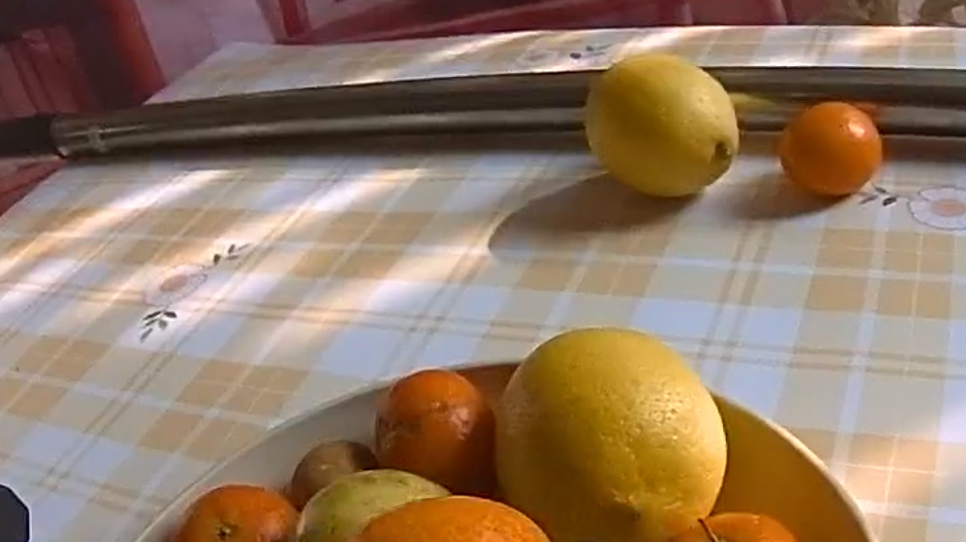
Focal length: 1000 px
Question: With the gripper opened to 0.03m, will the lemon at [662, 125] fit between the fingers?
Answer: No.

